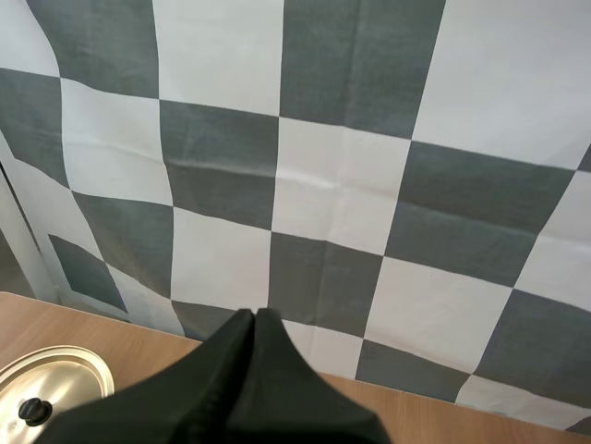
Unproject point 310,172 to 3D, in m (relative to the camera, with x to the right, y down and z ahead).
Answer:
(0.016, -0.067, 0.448)

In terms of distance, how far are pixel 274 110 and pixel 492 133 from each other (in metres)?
0.236

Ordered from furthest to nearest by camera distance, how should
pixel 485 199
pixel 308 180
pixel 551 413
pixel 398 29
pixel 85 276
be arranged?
pixel 85 276
pixel 551 413
pixel 308 180
pixel 485 199
pixel 398 29

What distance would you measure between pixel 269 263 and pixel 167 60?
0.295 m

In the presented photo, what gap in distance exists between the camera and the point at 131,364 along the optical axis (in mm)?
571

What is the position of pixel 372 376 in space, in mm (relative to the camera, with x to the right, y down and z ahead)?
(120, 241, 572)

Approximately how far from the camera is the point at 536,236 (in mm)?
391

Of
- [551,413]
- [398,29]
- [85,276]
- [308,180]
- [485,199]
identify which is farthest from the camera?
[85,276]

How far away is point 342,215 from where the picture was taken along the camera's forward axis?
1.516 feet

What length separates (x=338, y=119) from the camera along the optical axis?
0.405 metres

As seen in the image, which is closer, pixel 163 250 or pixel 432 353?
pixel 432 353

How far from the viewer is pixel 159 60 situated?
1.397ft

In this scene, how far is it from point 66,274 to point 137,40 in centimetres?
54.6

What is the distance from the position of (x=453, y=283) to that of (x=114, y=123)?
0.492 meters

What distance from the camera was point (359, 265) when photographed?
48.8 centimetres

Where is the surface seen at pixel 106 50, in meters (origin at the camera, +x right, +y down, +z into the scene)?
(-0.234, -0.214, 0.433)

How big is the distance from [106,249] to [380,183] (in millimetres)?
469

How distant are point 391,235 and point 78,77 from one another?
17.86 inches

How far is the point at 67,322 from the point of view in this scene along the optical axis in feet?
2.055

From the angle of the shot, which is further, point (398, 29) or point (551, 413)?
point (551, 413)

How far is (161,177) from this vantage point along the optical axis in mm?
506

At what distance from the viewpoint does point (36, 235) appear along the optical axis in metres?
0.694

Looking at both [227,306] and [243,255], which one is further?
[227,306]
